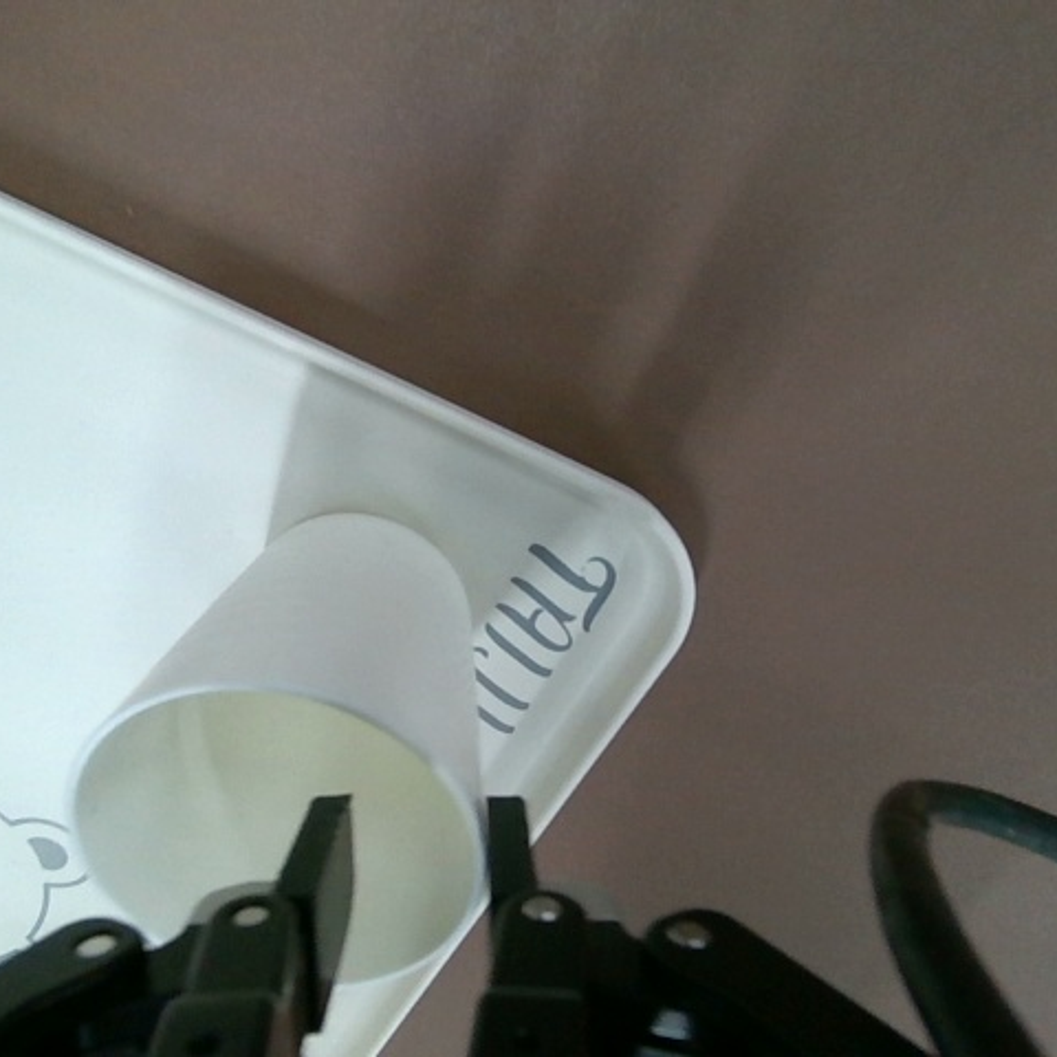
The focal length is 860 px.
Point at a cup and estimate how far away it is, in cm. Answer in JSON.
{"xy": [322, 677], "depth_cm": 13.8}
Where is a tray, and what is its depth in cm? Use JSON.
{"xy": [38, 441], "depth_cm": 21.1}
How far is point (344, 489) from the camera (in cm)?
21.3
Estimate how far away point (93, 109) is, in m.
0.180
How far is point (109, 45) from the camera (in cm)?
17.4
